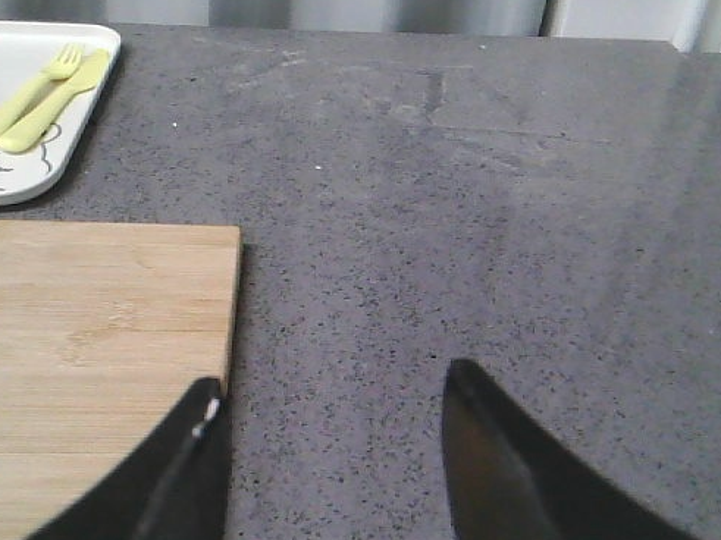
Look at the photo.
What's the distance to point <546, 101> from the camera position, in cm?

It's roughly 59.3 cm from the lens.

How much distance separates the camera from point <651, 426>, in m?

0.344 m from the camera.

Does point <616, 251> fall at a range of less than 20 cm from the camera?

nope

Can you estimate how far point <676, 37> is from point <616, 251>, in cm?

I'd say 36.0 cm.

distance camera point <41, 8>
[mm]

Approximately 682 mm.

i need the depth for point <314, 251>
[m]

Roughly 0.422 m.

